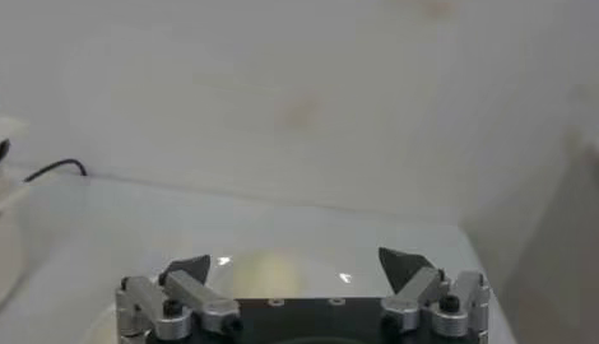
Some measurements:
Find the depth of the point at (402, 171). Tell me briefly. 61.6 cm or so.
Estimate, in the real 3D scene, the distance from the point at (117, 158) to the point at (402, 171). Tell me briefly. roughly 43.6 cm
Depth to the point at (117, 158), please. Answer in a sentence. The camera is 64.8 cm from the point at (117, 158).
